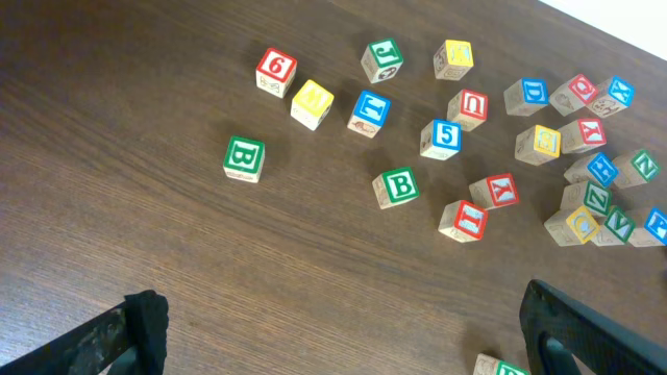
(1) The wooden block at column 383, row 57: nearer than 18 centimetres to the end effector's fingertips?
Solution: No
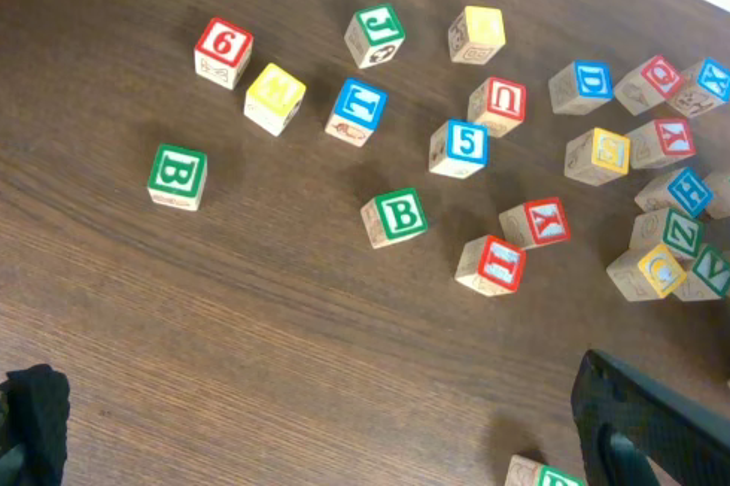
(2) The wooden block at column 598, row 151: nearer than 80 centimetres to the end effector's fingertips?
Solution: Yes
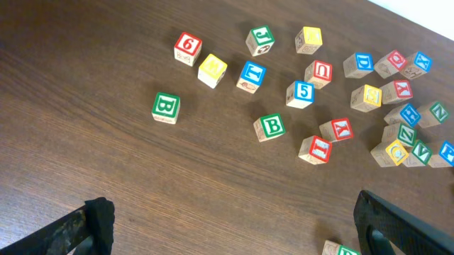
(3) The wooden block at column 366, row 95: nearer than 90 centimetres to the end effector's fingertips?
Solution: Yes
